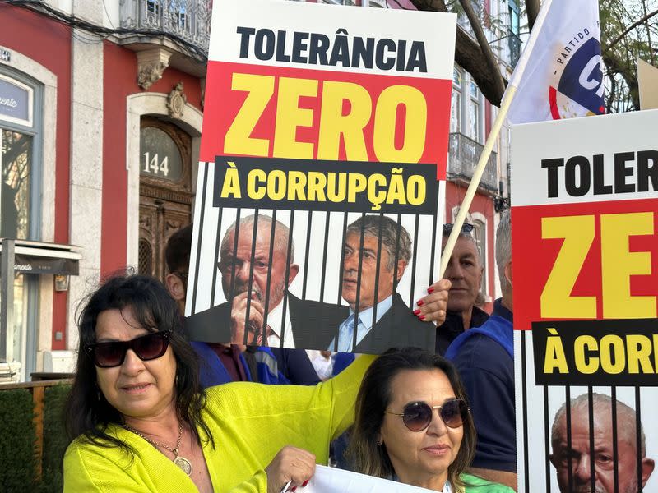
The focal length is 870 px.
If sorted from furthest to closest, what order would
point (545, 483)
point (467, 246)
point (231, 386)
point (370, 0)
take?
point (370, 0)
point (467, 246)
point (231, 386)
point (545, 483)

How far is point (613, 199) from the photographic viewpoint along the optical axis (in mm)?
2051

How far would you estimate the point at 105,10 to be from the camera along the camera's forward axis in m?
10.6

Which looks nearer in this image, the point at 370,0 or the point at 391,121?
the point at 391,121

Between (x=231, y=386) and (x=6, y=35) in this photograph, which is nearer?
(x=231, y=386)

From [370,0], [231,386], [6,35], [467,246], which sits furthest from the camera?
[370,0]

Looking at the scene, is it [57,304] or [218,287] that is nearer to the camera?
[218,287]

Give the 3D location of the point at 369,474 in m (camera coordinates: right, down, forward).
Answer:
(0.10, 0.58, 2.21)

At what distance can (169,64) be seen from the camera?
459 inches

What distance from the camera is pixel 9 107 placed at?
937 cm

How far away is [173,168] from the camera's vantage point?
12227 millimetres

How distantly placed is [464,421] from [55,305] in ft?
27.3

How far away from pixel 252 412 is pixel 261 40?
3.51 ft

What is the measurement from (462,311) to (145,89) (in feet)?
27.4

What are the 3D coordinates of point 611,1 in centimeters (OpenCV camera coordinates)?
(272, -236, 835)

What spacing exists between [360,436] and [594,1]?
7.19 feet

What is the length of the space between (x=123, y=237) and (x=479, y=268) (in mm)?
7551

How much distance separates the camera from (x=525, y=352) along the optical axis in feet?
6.79

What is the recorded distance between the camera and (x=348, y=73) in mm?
2510

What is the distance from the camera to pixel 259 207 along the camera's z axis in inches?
96.1

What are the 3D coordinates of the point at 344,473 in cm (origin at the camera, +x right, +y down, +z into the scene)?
(4, 53, 201)

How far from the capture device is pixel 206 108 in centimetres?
243

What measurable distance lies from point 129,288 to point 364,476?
74cm
